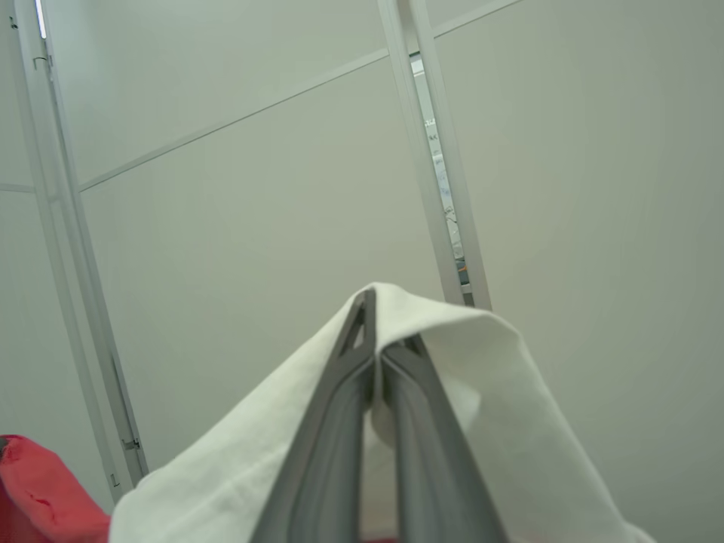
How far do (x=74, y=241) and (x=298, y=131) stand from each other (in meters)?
0.71

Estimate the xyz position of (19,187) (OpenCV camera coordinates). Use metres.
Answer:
(-0.859, -0.211, 0.909)

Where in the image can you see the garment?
(504, 376)

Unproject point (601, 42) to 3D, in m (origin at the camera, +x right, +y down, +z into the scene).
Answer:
(0.421, -0.403, 0.630)

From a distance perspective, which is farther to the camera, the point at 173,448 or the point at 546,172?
the point at 173,448

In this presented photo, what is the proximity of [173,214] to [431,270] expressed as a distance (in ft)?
2.28

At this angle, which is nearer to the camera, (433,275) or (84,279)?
(433,275)

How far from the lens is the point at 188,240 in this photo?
3.192ft

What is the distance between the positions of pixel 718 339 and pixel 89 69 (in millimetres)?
1571

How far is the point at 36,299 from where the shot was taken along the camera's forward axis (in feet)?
2.99

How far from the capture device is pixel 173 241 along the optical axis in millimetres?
990

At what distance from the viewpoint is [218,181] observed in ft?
3.04

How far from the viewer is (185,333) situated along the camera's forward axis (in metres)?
0.99

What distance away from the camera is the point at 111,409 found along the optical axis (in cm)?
104.1

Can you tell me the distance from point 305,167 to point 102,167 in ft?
2.04

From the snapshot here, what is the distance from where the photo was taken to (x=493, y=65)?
2.294 ft

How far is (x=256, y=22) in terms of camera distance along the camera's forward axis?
2.749 ft

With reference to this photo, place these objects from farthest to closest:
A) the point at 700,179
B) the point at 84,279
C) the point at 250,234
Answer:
1. the point at 84,279
2. the point at 250,234
3. the point at 700,179
